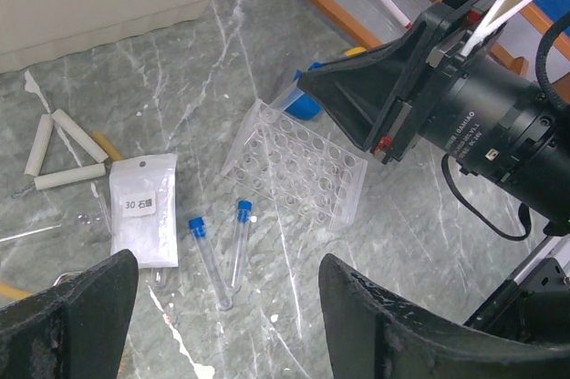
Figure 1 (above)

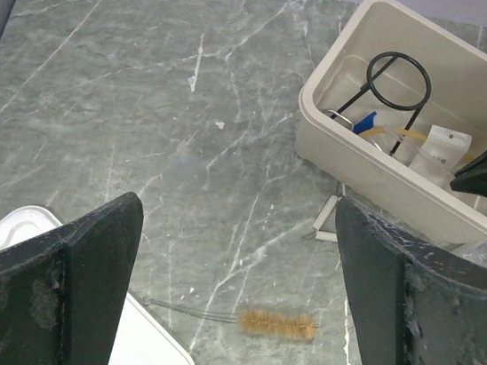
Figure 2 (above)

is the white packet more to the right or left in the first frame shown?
Left
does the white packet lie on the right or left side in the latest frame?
Right
